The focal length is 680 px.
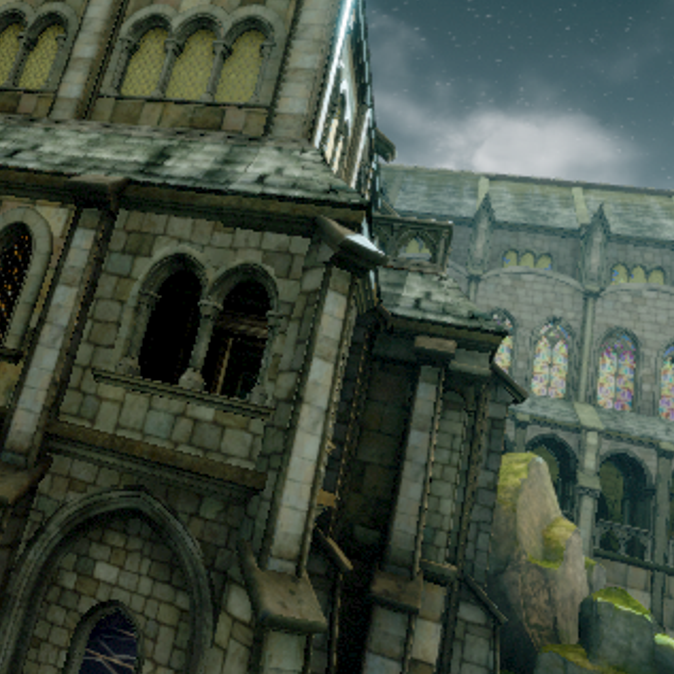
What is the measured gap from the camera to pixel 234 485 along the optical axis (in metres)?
8.19

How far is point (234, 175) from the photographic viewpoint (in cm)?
960

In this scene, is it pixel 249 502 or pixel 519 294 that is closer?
pixel 249 502

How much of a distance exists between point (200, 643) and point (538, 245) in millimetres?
40952

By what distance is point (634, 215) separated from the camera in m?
47.8

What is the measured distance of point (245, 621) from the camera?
25.0 ft

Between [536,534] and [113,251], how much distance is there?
13.2 metres

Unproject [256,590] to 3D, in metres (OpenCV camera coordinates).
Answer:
(-0.92, 2.65, 7.50)

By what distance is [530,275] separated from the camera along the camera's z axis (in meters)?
41.6

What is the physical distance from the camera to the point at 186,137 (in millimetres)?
10704

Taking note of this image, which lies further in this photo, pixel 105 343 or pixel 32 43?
pixel 32 43

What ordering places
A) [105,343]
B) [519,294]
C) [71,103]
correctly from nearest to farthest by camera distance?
[105,343] < [71,103] < [519,294]

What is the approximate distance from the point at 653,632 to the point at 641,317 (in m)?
28.0

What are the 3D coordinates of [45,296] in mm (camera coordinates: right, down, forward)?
(-4219, -583, 9219)

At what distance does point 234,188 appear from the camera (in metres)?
9.04

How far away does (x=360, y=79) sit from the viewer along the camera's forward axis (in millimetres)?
14938

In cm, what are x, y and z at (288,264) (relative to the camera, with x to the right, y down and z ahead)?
(-69, -98, 898)

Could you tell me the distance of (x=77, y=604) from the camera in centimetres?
844

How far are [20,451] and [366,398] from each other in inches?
270

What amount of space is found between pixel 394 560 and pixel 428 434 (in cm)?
222

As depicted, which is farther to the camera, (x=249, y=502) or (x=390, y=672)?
(x=390, y=672)

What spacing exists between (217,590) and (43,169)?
6.36m

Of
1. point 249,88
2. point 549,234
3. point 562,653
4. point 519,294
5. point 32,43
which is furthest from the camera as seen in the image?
point 549,234
